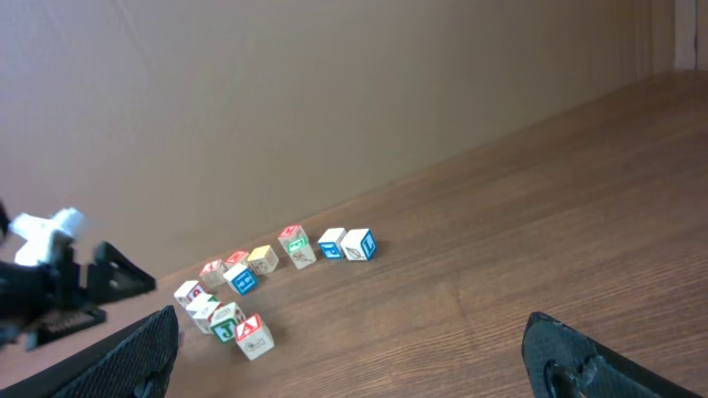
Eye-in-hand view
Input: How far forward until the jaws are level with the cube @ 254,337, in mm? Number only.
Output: 206
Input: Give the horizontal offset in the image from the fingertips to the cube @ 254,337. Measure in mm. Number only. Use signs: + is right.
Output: -101
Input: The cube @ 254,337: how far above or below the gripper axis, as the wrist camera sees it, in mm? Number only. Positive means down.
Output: 216
